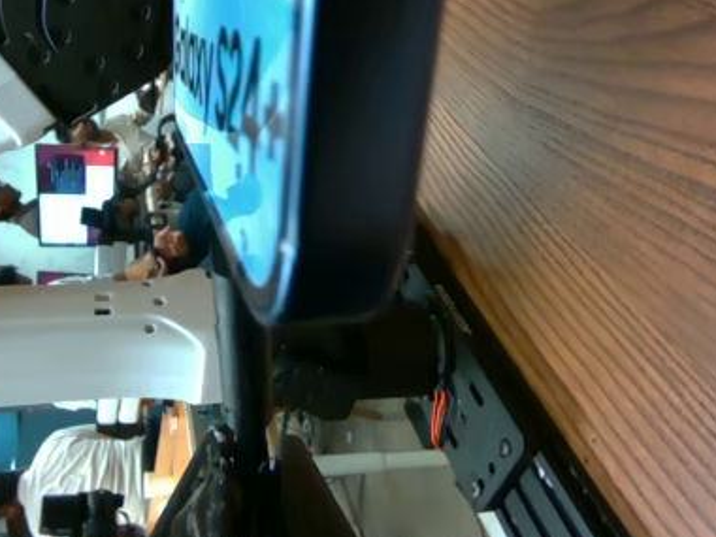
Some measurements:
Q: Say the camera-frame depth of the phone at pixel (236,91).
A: Around 0.047 metres
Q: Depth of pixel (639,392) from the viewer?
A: Around 0.302 metres
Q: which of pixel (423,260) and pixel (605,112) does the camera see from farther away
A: Pixel (423,260)
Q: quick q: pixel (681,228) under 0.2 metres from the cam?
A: Nope
